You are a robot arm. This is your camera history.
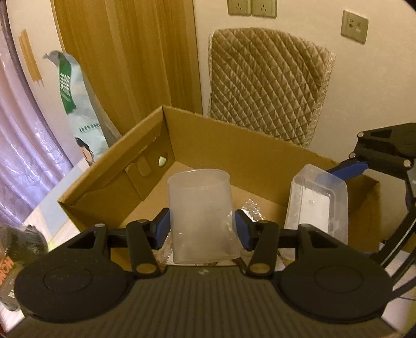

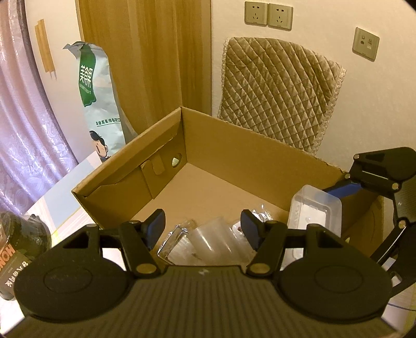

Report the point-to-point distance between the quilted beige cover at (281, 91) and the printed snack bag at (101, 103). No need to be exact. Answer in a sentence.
The Euclidean distance from the quilted beige cover at (281, 91) to the printed snack bag at (101, 103) measures 54 centimetres.

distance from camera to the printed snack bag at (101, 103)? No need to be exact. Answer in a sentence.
Measured from the camera, the printed snack bag at (101, 103) is 24 centimetres away.

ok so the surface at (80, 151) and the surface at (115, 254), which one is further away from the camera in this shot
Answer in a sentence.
Comparing the surface at (80, 151) with the surface at (115, 254), the object at greater depth is the surface at (80, 151).

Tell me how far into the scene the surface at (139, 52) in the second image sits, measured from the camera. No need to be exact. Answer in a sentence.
The surface at (139, 52) in the second image sits 43 centimetres from the camera.

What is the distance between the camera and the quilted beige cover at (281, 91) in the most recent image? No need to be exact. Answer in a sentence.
The quilted beige cover at (281, 91) in the most recent image sits 57 centimetres from the camera.

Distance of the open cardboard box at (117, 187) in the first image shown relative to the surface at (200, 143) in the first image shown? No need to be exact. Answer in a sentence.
In the real scene, the surface at (200, 143) in the first image shown and the open cardboard box at (117, 187) in the first image shown are separated by 14 centimetres, point to point.

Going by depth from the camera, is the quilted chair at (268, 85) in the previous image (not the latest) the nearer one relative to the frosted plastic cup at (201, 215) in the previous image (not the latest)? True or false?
false

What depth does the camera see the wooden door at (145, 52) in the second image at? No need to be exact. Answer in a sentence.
In camera coordinates, the wooden door at (145, 52) in the second image has a depth of 45 centimetres.

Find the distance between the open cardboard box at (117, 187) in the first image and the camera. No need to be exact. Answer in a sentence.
The camera sees the open cardboard box at (117, 187) in the first image at a depth of 26 centimetres.

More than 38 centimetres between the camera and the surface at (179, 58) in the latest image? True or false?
true

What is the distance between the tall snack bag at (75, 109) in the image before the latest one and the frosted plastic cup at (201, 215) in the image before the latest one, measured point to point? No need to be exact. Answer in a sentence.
The tall snack bag at (75, 109) in the image before the latest one and the frosted plastic cup at (201, 215) in the image before the latest one sit about 24 centimetres from each other.

